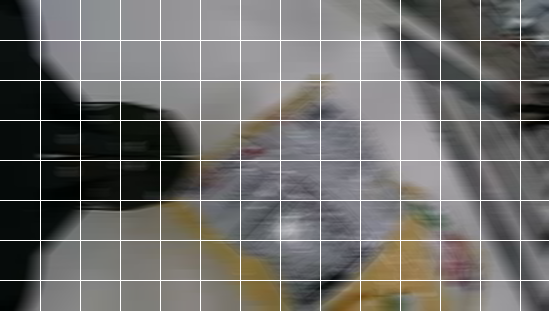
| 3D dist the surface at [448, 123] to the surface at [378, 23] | 259 centimeters |
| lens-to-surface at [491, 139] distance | 332 centimeters |
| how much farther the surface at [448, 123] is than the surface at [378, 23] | 214 centimeters |
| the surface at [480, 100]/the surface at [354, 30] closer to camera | the surface at [354, 30] |
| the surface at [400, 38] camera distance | 320 centimeters |
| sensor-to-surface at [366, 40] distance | 54 centimeters |
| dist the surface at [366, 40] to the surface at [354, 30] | 3 centimeters |
